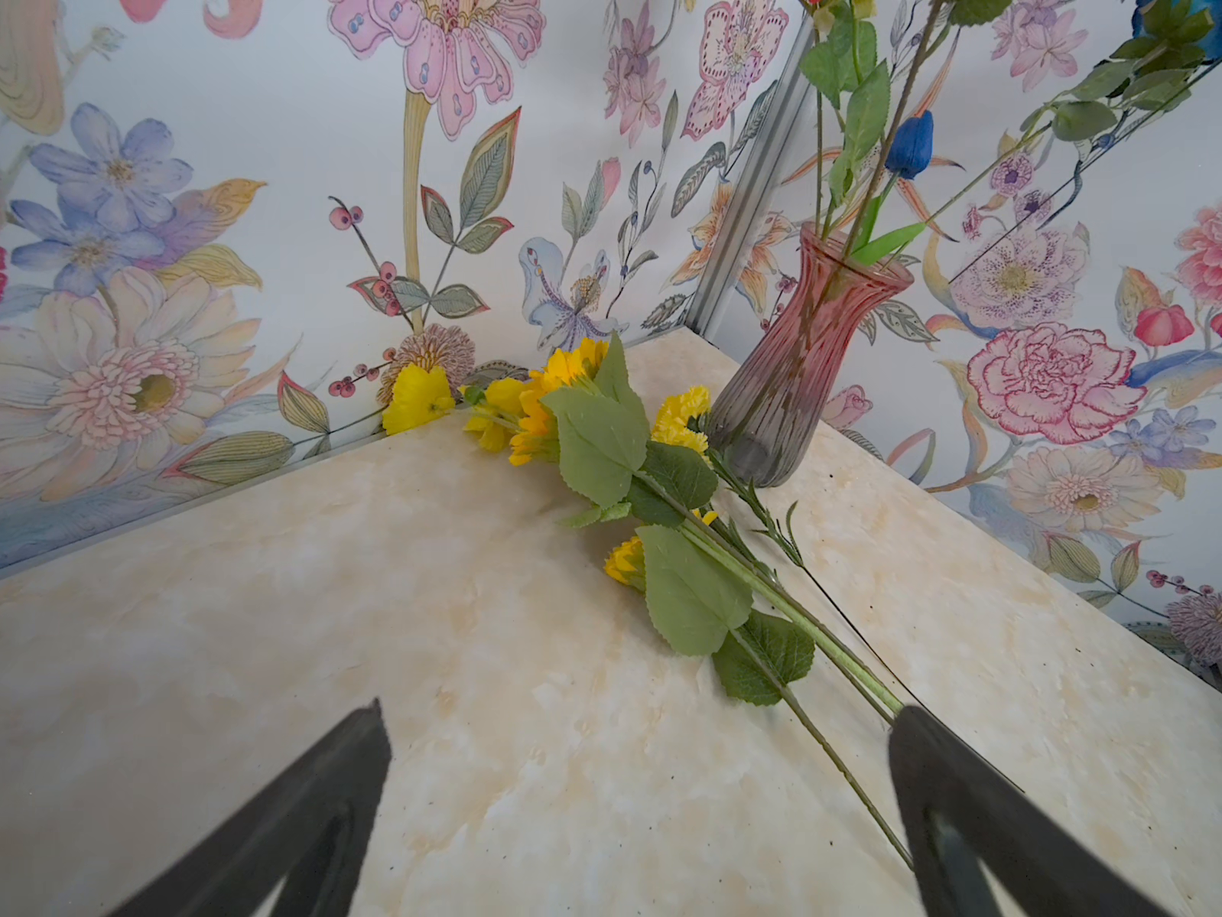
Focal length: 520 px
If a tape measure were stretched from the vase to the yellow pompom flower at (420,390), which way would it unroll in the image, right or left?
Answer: left
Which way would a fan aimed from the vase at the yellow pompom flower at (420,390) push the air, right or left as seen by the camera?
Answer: left
